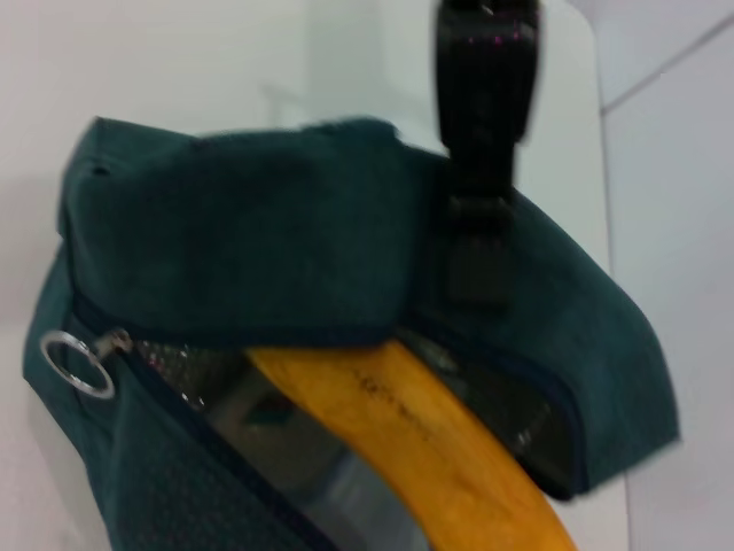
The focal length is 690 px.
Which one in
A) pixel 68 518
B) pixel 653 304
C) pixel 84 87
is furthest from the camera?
pixel 653 304

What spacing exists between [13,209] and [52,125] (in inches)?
2.06

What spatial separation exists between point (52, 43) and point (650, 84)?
1.286 feet

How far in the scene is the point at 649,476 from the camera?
451 mm

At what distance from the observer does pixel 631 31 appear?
0.530 meters

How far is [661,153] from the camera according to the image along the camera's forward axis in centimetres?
48.3

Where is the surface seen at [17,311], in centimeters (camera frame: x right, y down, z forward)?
(-16.5, 1.6, 32.4)

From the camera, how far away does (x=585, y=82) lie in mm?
567

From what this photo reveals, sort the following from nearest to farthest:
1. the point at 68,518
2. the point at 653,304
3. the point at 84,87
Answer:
the point at 68,518, the point at 84,87, the point at 653,304

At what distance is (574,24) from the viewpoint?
58.9 cm

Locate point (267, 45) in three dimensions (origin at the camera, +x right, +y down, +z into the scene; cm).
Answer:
(-6.8, -14.8, 44.7)

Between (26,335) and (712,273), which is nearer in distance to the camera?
(26,335)

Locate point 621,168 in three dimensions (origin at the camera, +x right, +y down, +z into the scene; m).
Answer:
(0.182, -0.081, 0.517)

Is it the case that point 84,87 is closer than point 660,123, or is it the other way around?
point 84,87

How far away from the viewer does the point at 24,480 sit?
1.008 feet

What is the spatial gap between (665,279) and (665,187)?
63mm

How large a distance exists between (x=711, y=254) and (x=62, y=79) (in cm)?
38.8

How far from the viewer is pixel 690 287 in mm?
443

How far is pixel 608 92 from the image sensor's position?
541 millimetres

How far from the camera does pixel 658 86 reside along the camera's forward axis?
1.623 ft

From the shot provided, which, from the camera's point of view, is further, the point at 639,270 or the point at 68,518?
the point at 639,270

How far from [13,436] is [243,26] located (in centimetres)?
27.4

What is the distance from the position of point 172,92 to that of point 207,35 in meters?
0.050
